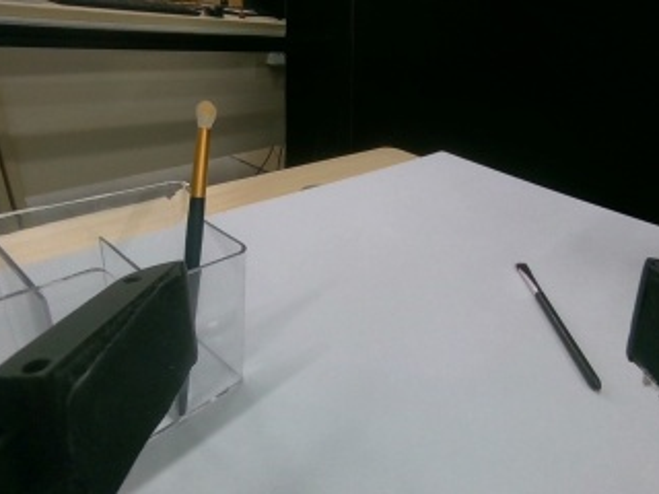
As the crow flies, the thin black makeup brush located at (559, 328) to the gold-handled brush located at (198, 175) is 26.9 cm.
From the spot at (272, 243) to the spot at (159, 95) it is 135.7 cm.
The distance between the camera and the thin black makeup brush located at (559, 328) comes out to 31.8 cm.
The distance between the lens and the gold-handled brush located at (198, 175) is 22.9 cm.
From where the picture was taken, the spot at (454, 268) is about 39.0 cm away.
In this image, the depth of the spot at (272, 243) is roughly 39.5 cm.
Between the spot at (215, 21) and the spot at (42, 210), the one more in the foreground is the spot at (42, 210).
